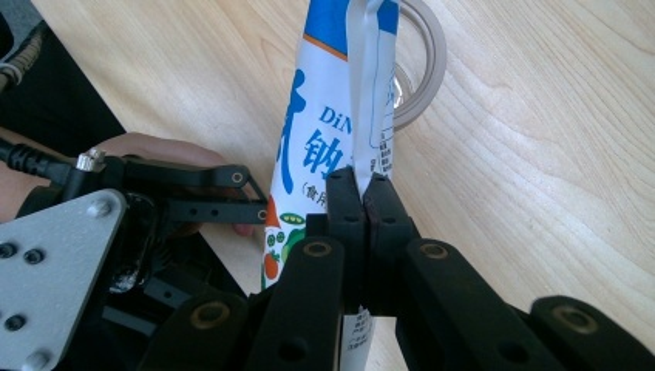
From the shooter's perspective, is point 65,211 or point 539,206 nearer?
point 65,211

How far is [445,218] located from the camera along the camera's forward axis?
26.2cm

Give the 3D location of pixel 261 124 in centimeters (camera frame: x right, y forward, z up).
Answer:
(-5.3, 27.5, 5.0)

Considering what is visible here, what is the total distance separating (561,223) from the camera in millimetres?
254

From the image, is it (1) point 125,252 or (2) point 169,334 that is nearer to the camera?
(2) point 169,334

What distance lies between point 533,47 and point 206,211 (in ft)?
0.86

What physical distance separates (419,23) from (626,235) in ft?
0.74

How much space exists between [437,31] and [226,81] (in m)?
0.17

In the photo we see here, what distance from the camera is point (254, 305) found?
65 mm

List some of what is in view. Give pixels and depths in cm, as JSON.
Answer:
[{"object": "bag", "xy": [328, 116], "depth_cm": 11.5}]

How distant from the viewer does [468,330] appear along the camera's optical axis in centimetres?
5.2

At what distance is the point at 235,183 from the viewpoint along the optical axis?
0.16 metres

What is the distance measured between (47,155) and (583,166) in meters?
0.32

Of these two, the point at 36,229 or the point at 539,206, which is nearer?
the point at 36,229

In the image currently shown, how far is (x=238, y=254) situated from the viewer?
27.8cm

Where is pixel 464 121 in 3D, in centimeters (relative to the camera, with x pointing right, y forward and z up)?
(10.6, 26.0, 5.0)

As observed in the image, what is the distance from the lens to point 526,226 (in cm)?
25.6

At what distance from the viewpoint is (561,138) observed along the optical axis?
0.25 meters
